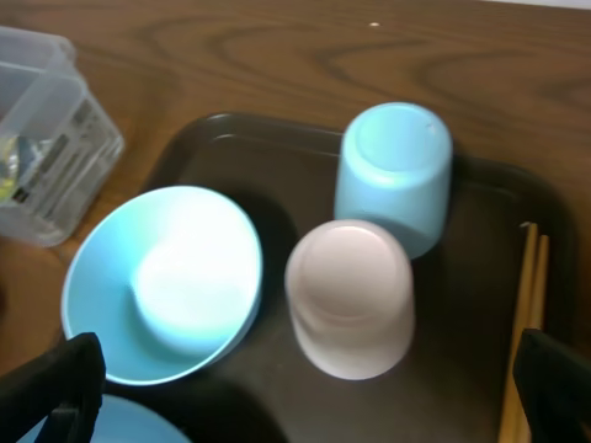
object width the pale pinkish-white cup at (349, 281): 54 mm
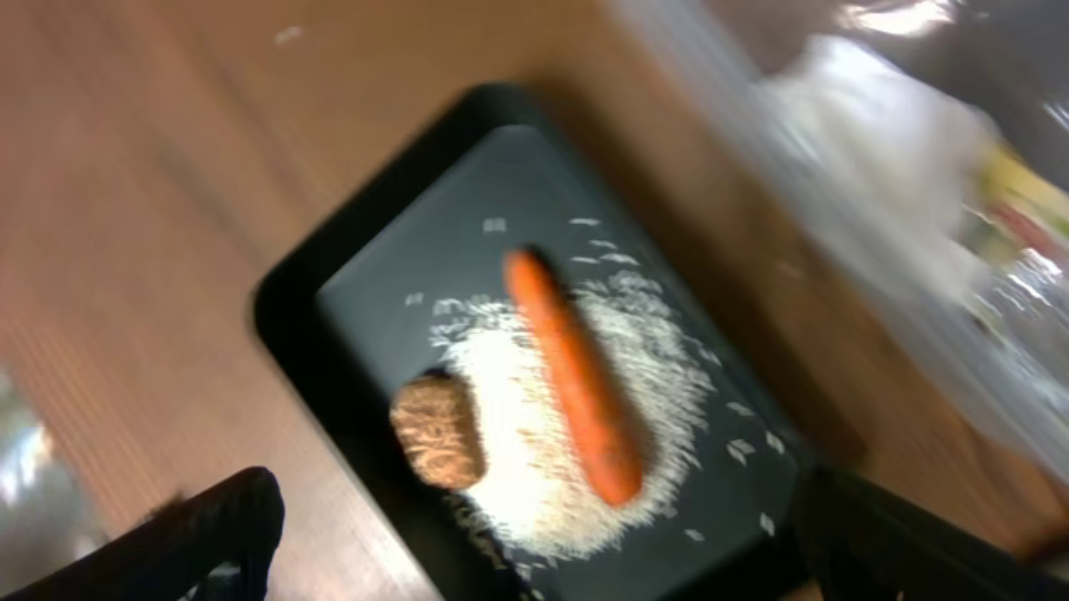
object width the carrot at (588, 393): 27 mm
